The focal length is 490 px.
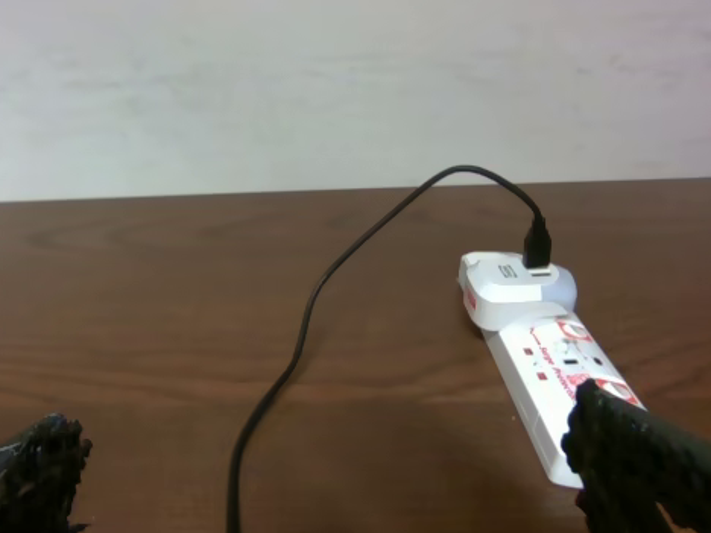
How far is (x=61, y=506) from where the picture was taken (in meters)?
0.09

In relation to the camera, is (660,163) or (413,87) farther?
(660,163)

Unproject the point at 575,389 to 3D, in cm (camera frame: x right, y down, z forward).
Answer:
(12.7, 7.2, 30.2)

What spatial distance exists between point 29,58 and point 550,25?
1.876ft

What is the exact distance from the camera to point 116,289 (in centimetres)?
43.0

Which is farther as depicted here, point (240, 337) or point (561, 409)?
point (240, 337)

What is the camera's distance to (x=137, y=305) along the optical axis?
40.8 centimetres

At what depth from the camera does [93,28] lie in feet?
1.66

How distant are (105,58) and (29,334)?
1.064 ft

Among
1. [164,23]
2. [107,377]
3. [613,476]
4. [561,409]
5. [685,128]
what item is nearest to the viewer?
[613,476]

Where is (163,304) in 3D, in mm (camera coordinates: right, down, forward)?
(-166, 33, 411)

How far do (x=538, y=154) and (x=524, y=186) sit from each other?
0.04 m

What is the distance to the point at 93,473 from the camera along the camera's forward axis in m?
0.27

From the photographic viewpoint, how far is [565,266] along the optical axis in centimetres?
47.0

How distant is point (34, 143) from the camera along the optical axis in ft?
1.84

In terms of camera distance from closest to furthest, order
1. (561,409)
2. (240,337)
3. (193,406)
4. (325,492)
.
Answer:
(325,492)
(561,409)
(193,406)
(240,337)

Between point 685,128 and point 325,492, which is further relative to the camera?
point 685,128

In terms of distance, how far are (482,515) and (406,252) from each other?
0.886 feet

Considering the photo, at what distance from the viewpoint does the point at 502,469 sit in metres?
0.28

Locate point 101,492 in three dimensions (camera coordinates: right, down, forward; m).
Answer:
(-0.141, 0.126, 0.259)

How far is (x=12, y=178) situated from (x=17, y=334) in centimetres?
31.2

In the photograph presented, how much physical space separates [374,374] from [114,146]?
0.44 metres

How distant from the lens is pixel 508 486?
27.3 cm
